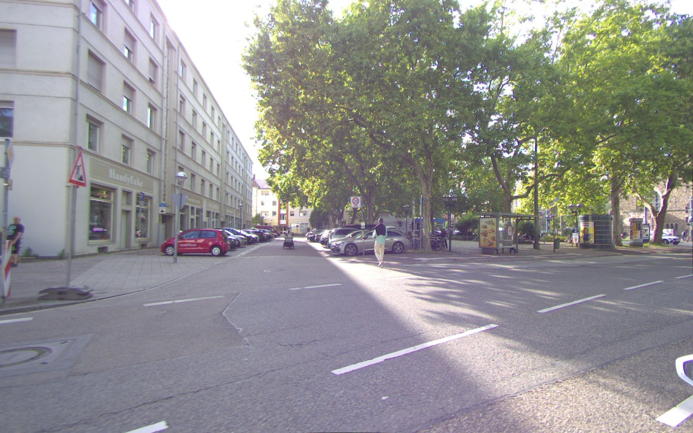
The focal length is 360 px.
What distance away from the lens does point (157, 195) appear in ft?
85.1

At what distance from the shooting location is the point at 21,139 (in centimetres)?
1531

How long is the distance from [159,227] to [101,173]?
759 cm

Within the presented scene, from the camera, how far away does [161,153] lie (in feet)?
90.9

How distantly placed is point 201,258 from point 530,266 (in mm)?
13933

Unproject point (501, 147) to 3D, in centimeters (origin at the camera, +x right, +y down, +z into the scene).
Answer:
(915, -418, 2138)

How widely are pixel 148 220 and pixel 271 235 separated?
20686 mm

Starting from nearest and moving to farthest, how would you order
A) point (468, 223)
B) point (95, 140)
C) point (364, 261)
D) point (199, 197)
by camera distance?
point (364, 261) → point (95, 140) → point (199, 197) → point (468, 223)

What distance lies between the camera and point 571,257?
20.5 metres

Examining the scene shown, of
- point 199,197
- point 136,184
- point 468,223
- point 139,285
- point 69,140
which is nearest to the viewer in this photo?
point 139,285

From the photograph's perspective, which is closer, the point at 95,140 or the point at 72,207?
the point at 72,207

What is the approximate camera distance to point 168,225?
2869 centimetres

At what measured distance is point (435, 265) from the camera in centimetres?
1379

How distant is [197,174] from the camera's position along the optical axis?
122ft

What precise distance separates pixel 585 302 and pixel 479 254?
11.5m

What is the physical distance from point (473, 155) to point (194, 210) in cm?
2777

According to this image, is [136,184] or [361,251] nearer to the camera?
[361,251]

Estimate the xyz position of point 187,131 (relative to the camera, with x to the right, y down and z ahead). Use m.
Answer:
(-15.18, -7.91, 33.40)

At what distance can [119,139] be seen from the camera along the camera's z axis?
2064 centimetres

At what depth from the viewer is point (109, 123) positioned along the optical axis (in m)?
19.3

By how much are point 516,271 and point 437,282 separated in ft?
14.1

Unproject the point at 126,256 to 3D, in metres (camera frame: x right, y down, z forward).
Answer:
(-10.06, 1.60, 16.02)

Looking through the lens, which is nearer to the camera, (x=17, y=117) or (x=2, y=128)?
(x=17, y=117)
